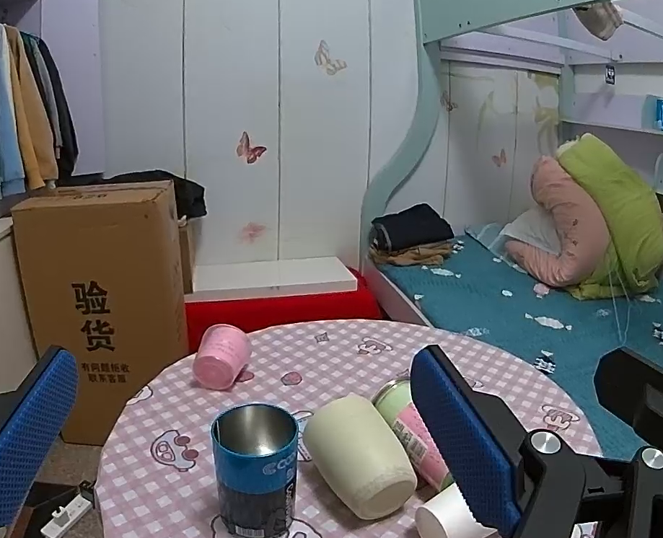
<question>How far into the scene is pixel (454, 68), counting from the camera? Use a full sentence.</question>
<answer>The distance between the lens and pixel (454, 68) is 186 cm.</answer>
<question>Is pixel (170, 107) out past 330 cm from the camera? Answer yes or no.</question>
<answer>No.</answer>
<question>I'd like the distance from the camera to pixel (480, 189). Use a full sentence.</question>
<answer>Pixel (480, 189) sits 209 cm from the camera.</answer>
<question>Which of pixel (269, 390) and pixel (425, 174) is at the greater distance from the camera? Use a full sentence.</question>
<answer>Between pixel (269, 390) and pixel (425, 174), the greater distance from the camera belongs to pixel (425, 174).</answer>
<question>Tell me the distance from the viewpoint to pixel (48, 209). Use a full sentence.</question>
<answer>In camera coordinates, pixel (48, 209) has a depth of 98 cm.</answer>
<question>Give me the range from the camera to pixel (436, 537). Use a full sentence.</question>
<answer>The camera sees pixel (436, 537) at a depth of 31 cm.</answer>
